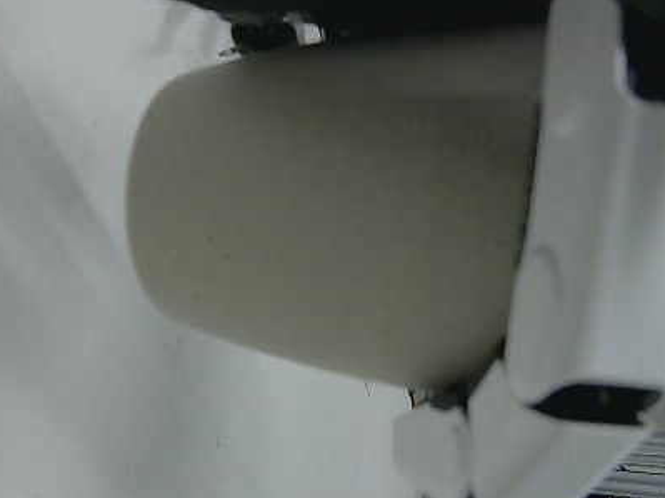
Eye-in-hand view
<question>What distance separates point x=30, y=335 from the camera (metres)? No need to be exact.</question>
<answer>0.34 m</answer>
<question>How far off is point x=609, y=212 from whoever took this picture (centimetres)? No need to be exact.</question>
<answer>8 cm</answer>
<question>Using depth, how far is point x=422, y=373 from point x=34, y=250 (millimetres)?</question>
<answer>262 mm</answer>
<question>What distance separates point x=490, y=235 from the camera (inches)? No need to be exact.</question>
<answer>4 in</answer>
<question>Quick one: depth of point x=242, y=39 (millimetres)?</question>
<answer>141 mm</answer>
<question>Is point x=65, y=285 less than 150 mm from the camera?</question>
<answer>nope</answer>
